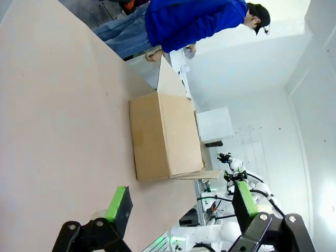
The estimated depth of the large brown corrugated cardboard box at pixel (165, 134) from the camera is 0.52 meters.
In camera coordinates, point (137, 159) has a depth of 0.54 meters.
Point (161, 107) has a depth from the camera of 0.54 meters.
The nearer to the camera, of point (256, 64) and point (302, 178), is point (256, 64).
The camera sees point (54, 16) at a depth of 0.32 meters.
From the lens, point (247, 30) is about 1.87 meters away.
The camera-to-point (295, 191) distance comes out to 2.85 meters.
